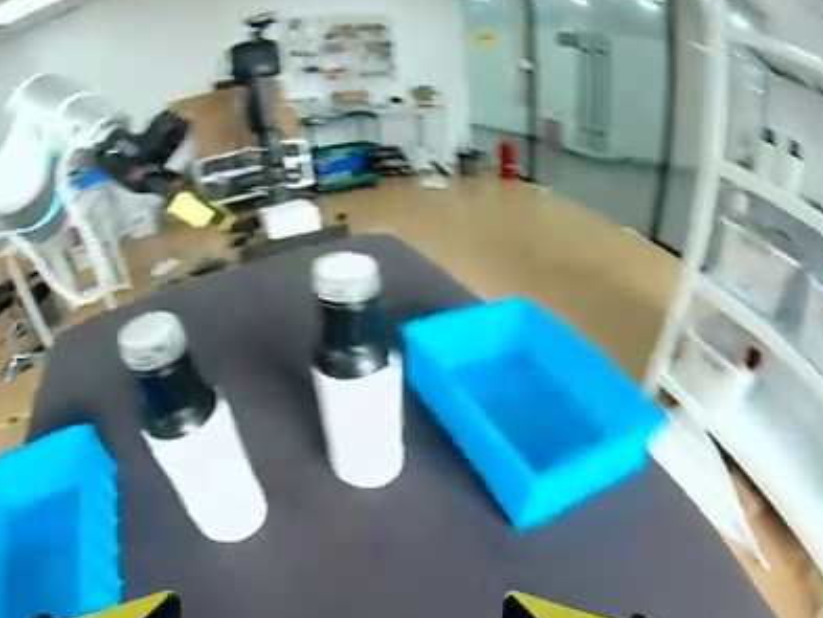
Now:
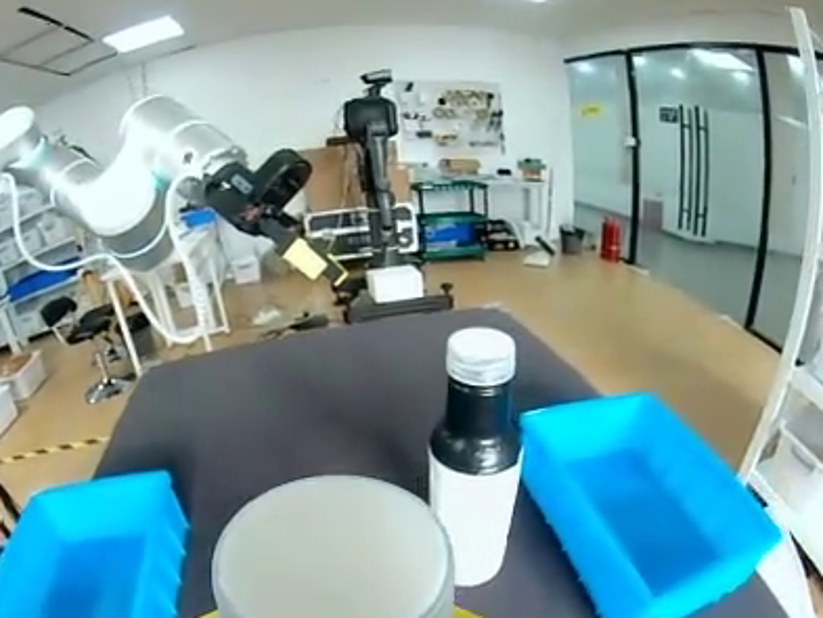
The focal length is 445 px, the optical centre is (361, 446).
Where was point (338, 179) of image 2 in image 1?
[225, 122]
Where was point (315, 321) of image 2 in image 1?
[213, 265]
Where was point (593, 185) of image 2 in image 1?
[489, 108]
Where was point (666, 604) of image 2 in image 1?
[551, 483]
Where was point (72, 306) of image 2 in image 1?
out of view
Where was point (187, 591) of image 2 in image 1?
[125, 528]
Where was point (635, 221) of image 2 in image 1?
[533, 140]
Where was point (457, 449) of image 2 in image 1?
[337, 360]
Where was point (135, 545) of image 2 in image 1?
[71, 497]
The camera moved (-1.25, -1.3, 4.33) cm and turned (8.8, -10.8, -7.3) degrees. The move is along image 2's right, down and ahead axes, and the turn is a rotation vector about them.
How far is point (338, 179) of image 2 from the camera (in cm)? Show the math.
Same point in image 1: (225, 122)
Lens distortion: too large to triangulate
Depth ≈ 343.7 cm
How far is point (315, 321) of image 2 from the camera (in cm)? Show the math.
Same point in image 1: (213, 265)
Lens distortion: too large to triangulate
Depth ≈ 282.4 cm
